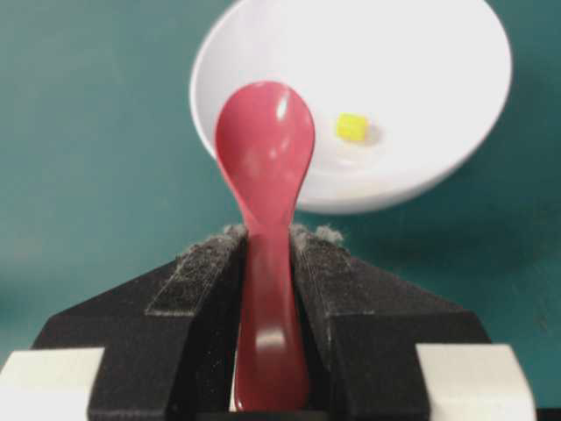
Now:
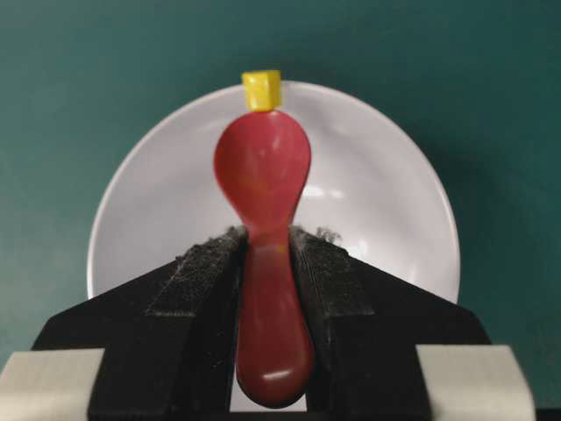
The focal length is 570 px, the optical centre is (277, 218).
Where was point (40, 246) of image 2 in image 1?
[134, 128]
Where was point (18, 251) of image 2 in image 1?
[115, 132]
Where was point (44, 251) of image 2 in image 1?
[137, 131]
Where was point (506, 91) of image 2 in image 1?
[542, 18]
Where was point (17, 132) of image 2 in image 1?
[128, 51]
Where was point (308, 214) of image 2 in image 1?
[373, 92]
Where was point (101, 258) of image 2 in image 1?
[203, 74]
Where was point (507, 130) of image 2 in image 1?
[545, 43]
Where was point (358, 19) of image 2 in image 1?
out of view
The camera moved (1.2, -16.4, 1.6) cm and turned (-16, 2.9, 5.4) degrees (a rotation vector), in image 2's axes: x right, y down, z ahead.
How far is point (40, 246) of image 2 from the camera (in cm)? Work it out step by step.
In image 1: (134, 128)
Lens distortion: small
Corrected for the turn = (134, 128) rotated by (16, -2.9, -5.4) degrees = (72, -33)
Disparity in y = -33 - 246 = -279 px
Pixels from centre = -33 - 218 = -251 px
Depth = (focal length × move down - pixels from centre × move ahead) / disparity = (570 × (-16.4) - (-251) × 1.6) / (-279) = (-9348 - (-401.6)) / (-279) = -8946.4 / (-279) = 32.1 cm
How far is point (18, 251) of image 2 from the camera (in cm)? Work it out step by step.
In image 1: (115, 132)
Lens distortion: small
Corrected for the turn = (115, 132) rotated by (16, -2.9, -5.4) degrees = (52, -26)
Disparity in y = -26 - 251 = -277 px
Pixels from centre = -26 - 218 = -244 px
Depth = (focal length × move down - pixels from centre × move ahead) / disparity = (570 × (-16.4) - (-244) × 1.6) / (-277) = (-9348 - (-390.4)) / (-277) = -8957.6 / (-277) = 32.3 cm
